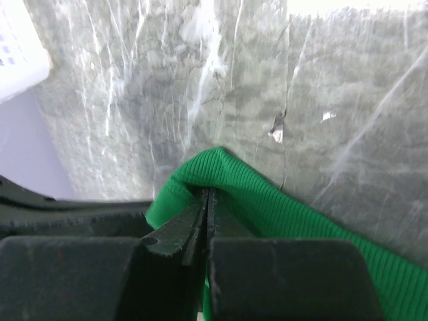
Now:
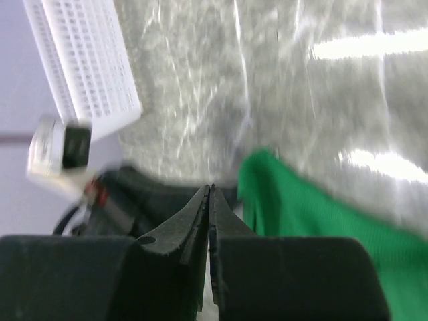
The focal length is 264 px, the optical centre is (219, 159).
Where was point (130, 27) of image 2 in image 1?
out of view
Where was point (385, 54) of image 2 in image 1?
out of view
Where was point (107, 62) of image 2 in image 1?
out of view
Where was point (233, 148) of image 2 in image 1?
[189, 122]
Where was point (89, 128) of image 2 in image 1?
out of view
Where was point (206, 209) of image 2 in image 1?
on the gripper
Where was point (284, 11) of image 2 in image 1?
out of view
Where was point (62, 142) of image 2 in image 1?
out of view
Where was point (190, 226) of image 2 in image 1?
on the gripper
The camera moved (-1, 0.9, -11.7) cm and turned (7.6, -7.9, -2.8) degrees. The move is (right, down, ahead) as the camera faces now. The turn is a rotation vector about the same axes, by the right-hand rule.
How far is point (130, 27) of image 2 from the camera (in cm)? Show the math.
In image 1: out of view, so can't triangulate
Depth by eye ≈ 38.5 cm
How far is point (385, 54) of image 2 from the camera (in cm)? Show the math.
In image 1: out of view, so can't triangulate
Depth by eye ≈ 13.3 cm
